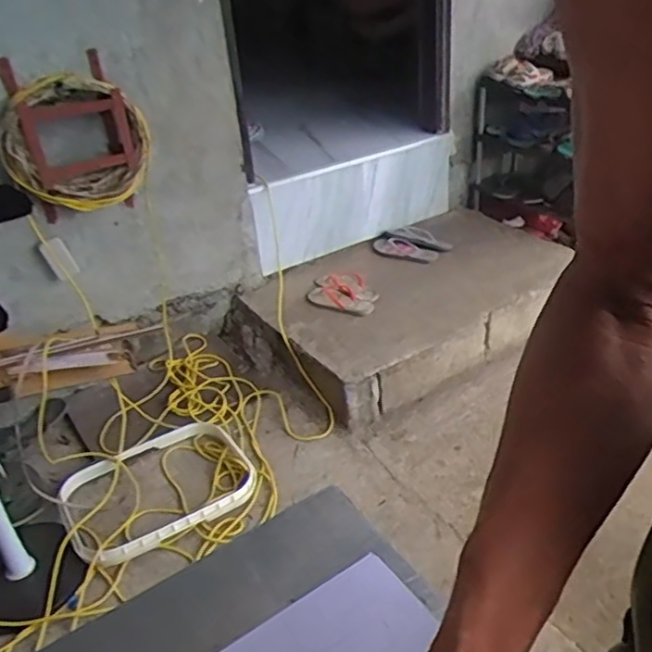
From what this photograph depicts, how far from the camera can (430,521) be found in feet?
4.858

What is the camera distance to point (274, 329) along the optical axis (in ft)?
6.558

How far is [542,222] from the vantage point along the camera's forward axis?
258.9 cm

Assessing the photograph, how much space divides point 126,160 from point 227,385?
27.70 inches

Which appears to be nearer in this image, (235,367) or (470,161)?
(235,367)

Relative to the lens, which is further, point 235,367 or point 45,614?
point 235,367

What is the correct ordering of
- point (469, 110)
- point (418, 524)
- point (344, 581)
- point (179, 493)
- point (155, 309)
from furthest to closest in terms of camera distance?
point (469, 110) → point (155, 309) → point (179, 493) → point (418, 524) → point (344, 581)

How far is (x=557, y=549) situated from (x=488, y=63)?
8.401 feet

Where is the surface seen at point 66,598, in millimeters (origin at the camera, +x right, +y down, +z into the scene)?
(-547, 574, 1354)

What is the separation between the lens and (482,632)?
289 mm

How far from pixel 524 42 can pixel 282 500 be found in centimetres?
201.7

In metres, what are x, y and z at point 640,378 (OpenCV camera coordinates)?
(0.168, 0.028, 0.344)

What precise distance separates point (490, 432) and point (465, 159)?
1303 mm

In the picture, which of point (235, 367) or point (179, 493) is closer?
point (179, 493)

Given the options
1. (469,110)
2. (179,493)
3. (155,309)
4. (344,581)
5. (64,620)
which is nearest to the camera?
(344,581)

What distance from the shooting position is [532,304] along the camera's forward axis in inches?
79.91

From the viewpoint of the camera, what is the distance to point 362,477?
5.370ft

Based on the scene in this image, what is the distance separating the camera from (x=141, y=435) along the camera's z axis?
176.1 cm

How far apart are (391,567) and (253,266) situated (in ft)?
5.693

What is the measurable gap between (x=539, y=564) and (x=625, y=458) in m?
0.081

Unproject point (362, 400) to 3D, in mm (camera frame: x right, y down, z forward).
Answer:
(99, 201, 1735)

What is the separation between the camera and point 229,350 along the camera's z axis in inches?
81.35

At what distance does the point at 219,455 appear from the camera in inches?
67.63
